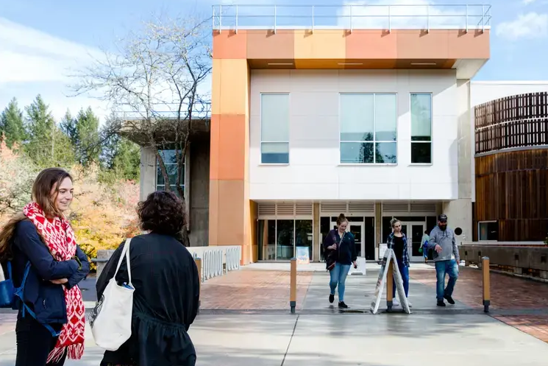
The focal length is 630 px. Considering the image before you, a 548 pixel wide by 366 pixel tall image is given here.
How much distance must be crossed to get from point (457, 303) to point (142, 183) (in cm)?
2829

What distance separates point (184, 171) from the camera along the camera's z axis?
38.9 meters

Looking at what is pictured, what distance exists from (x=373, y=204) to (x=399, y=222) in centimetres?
2304

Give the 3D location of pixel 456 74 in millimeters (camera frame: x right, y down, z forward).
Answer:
(9533, -5652, 33153)

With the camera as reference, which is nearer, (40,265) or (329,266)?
(40,265)

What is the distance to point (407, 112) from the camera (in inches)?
1278

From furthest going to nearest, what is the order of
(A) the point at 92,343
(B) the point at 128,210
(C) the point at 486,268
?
(B) the point at 128,210, (C) the point at 486,268, (A) the point at 92,343

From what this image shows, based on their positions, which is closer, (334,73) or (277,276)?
(277,276)

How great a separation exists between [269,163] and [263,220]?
423 cm

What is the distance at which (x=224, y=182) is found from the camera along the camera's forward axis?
3107 centimetres

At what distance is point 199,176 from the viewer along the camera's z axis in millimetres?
38896

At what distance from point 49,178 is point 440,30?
2949 centimetres

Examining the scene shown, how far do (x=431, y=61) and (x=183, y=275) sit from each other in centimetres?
2966

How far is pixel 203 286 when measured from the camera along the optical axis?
17.5 m

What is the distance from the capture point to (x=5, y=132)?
6738 centimetres

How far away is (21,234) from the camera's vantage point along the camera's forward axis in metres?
3.88

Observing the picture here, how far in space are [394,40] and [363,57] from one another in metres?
1.72

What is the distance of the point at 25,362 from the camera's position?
3771mm

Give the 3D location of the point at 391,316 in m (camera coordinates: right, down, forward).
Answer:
(2.12, 2.40, 11.42)

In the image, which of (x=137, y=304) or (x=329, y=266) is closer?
(x=137, y=304)

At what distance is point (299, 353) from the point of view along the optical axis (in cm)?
791

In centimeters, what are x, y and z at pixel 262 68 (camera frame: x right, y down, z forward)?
(-61, -595, 3270)

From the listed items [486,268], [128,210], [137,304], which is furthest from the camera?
[128,210]
